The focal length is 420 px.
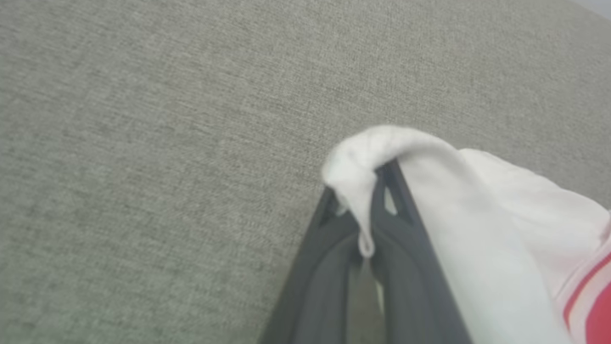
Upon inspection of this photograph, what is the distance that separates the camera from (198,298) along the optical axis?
13.0 cm

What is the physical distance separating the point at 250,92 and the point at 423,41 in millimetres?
106

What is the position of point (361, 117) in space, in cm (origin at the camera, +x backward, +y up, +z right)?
(-17.5, 2.3, 2.4)

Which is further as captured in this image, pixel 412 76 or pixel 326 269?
pixel 412 76

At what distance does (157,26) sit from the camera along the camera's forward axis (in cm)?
17.5

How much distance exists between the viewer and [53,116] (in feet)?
0.477

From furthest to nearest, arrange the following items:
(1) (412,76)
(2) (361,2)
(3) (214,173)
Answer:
(2) (361,2) → (1) (412,76) → (3) (214,173)

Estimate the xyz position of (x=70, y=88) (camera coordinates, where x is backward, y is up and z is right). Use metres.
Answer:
(-0.152, 0.029, -0.078)

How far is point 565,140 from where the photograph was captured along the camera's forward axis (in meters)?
0.201

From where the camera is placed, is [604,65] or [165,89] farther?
[604,65]

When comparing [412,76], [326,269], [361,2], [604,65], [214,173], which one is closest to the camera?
[326,269]

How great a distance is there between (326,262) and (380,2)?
0.194 meters

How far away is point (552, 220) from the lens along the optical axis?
6.40 inches

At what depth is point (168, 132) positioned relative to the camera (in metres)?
0.152

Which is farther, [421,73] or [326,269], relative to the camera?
[421,73]

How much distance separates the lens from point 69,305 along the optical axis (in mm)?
123

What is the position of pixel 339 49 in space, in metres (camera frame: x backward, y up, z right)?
(-0.194, 0.059, 0.016)

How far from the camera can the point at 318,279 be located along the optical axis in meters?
0.069

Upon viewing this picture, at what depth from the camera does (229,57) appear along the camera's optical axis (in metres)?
0.175

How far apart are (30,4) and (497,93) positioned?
21.1 cm

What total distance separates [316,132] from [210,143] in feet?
0.129

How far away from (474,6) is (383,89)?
0.127 meters
